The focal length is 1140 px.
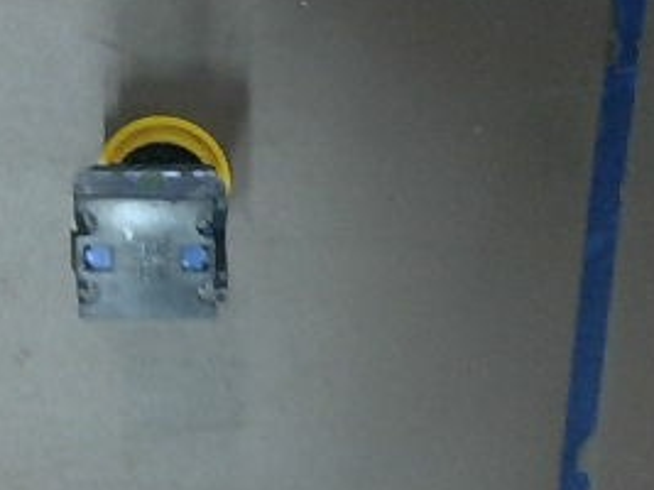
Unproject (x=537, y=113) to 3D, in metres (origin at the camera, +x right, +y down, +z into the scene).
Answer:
(0.062, -0.039, 0.338)

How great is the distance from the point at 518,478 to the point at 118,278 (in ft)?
0.549

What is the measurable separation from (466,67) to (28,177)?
13.3cm

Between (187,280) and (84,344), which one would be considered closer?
(187,280)

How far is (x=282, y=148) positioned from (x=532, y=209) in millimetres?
78

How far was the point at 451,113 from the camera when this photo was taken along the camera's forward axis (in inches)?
13.20

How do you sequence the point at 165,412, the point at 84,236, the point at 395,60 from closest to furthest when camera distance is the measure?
the point at 84,236, the point at 395,60, the point at 165,412

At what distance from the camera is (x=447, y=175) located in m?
0.341

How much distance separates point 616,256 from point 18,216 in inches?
7.11

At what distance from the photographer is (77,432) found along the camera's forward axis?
0.353 meters

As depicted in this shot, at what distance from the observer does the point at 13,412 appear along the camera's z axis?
0.350 meters

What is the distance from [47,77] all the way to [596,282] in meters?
0.176

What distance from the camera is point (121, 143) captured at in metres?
0.325

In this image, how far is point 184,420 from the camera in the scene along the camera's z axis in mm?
356

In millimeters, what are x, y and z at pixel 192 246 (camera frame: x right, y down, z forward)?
(-31, 0, 262)

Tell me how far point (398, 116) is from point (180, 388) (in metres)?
0.107

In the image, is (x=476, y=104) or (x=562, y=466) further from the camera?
(x=562, y=466)

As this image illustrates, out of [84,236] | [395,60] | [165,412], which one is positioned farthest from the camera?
[165,412]

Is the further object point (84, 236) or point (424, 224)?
point (424, 224)

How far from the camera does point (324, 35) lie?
0.325m

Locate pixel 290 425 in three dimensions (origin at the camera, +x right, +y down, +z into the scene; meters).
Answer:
(-0.012, 0.056, 0.359)

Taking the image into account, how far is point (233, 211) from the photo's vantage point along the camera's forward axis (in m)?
0.338

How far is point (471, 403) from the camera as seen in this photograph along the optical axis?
1.190 ft
